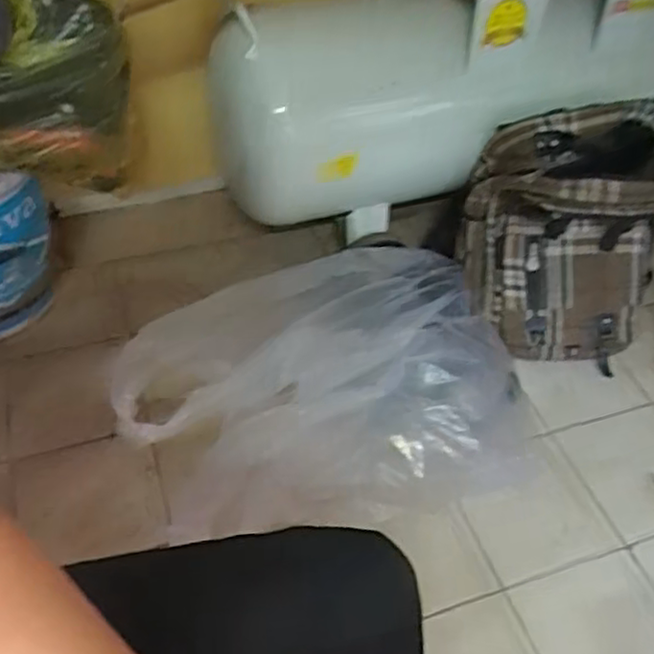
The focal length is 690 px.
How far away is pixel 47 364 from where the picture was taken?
112.6 centimetres

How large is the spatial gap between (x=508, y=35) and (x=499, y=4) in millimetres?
55

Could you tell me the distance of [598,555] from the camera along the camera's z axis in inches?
36.92

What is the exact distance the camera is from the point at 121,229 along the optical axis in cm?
132.9

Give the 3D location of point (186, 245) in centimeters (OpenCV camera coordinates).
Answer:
(-27.1, -15.6, 134.0)

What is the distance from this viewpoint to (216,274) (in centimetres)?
134.3

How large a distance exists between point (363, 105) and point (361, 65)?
0.272ft

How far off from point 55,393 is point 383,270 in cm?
56.1

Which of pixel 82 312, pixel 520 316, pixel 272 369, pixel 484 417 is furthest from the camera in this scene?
pixel 82 312

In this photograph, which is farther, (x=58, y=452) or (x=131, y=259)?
(x=131, y=259)

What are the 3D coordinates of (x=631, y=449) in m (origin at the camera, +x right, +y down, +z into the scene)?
(0.455, 0.183, 1.037)

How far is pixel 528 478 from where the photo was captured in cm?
99.0

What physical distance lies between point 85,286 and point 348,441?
682 mm

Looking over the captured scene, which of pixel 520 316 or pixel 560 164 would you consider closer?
pixel 560 164

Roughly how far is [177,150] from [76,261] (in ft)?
0.94

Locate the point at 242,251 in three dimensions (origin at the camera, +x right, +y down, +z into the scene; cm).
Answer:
(-16.4, -14.5, 134.1)

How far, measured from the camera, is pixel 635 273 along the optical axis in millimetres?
1076

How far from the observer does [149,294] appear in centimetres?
131.5

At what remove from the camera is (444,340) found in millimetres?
973

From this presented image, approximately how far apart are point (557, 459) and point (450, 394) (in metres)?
0.21

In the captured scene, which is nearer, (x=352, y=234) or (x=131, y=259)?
(x=352, y=234)

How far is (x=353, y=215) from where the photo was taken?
1153 mm

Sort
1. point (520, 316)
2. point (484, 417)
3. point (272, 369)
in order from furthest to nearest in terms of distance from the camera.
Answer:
point (520, 316), point (484, 417), point (272, 369)
